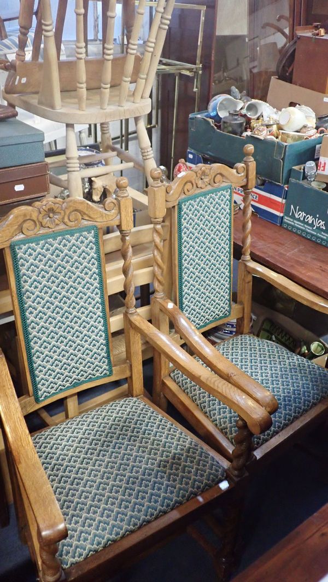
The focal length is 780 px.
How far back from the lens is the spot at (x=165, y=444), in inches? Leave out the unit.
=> 82.6
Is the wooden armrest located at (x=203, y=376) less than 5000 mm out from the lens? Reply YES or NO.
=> YES.
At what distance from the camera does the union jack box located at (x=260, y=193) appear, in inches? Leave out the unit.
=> 111.2
